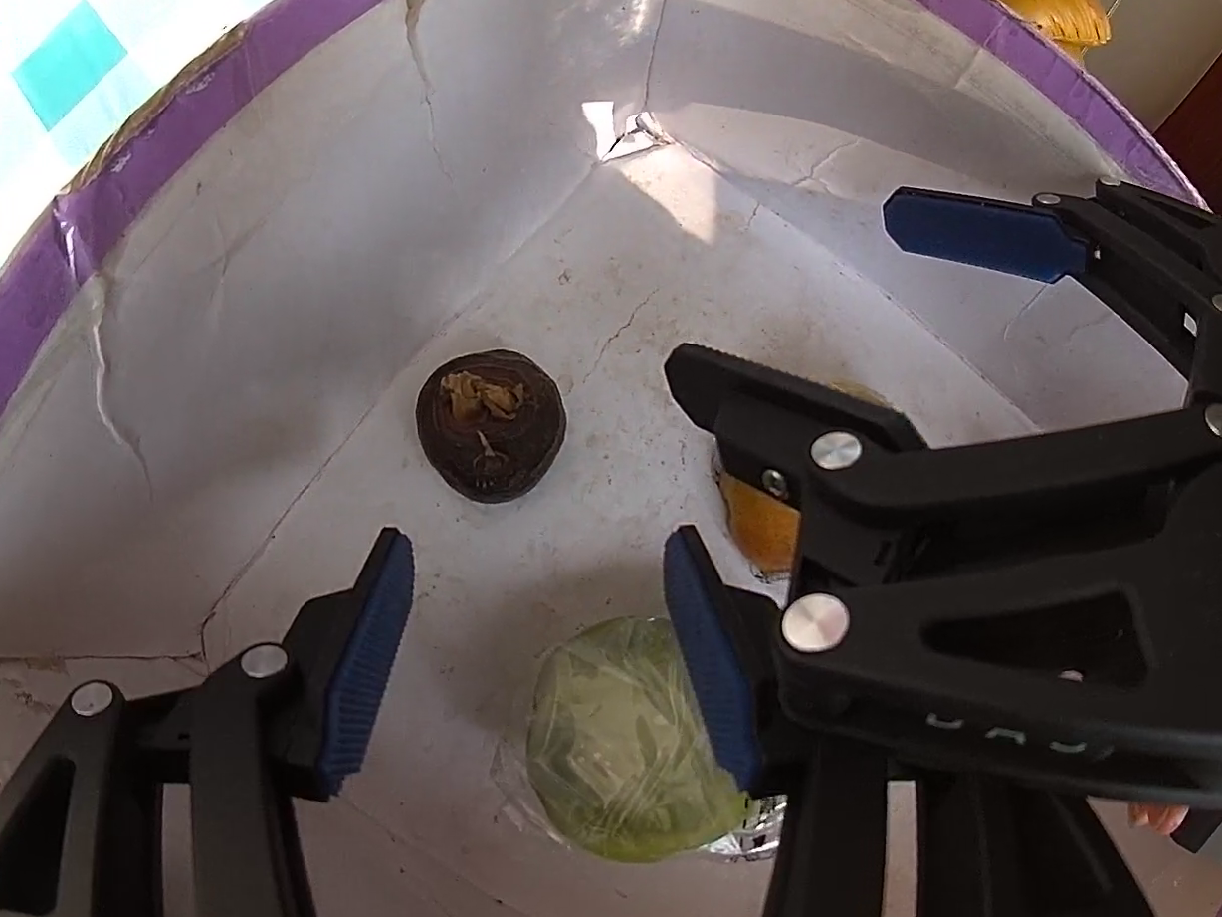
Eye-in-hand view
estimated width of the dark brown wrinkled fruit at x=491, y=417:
3.8 centimeters
